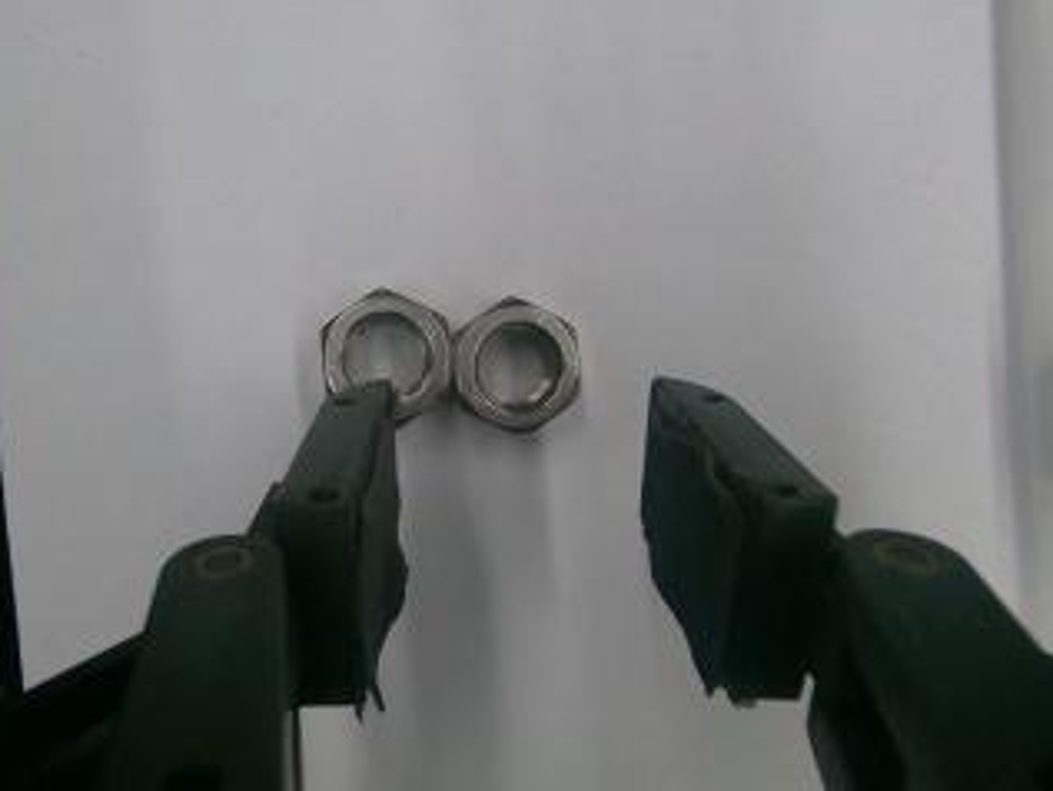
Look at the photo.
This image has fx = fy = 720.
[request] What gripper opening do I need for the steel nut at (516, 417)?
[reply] About 21mm across.
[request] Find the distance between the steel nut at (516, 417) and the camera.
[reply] 120mm, roughly.
